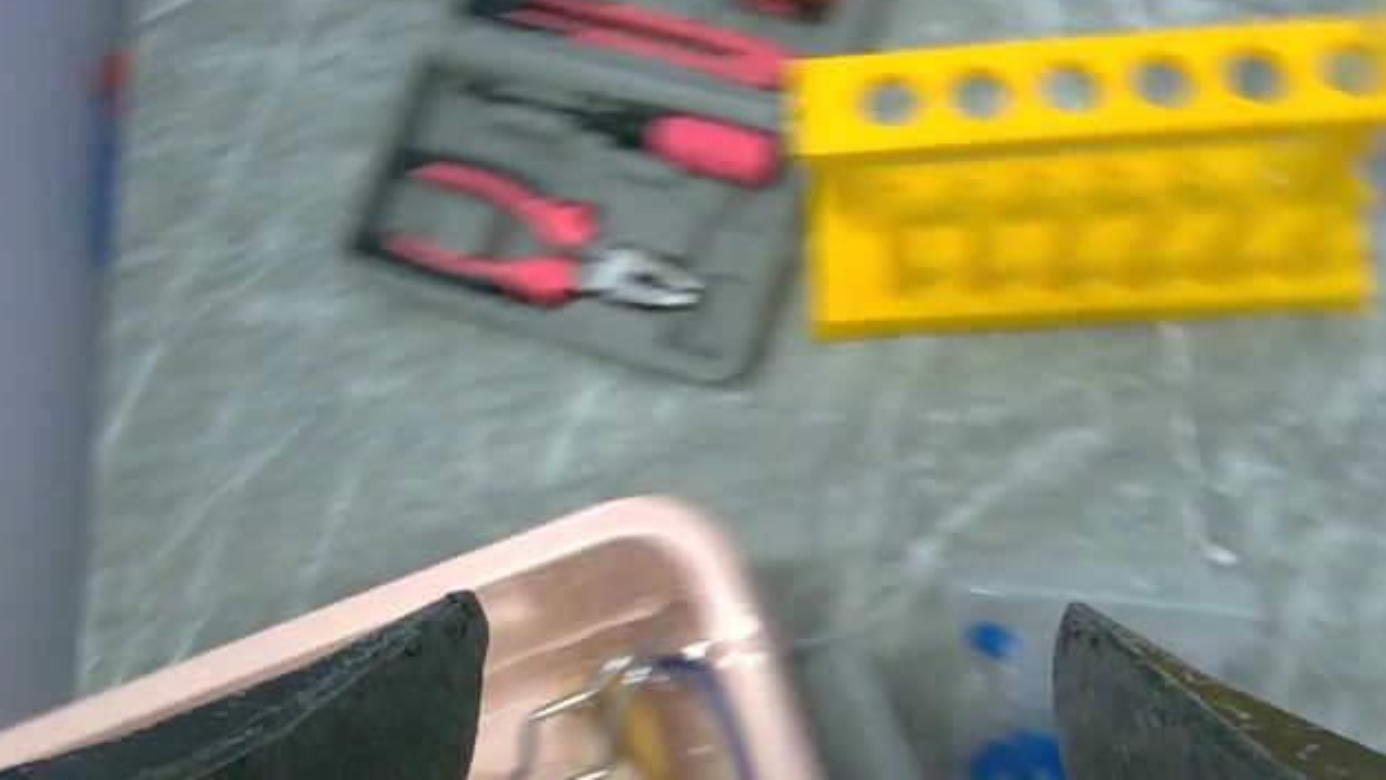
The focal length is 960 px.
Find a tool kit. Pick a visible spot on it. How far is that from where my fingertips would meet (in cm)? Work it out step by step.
Where the fingertips would meet: at (769, 615), depth ≈ 14.9 cm
Tool kit: at (580, 199), depth ≈ 43.2 cm
Ahead = object depth - fingertip depth = 43.2 - 14.9 = 28.3 cm
Right of the fingertips ≈ -9.8 cm
Down from the fingertips ≈ -15.5 cm
Straight-line distance = √(ahead² + right² + down²) = √(28.3² + (-9.8)² + (-15.5)²) = 33.7 cm
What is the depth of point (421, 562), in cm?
42.7
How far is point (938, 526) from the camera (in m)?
0.405
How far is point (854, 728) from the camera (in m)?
0.395
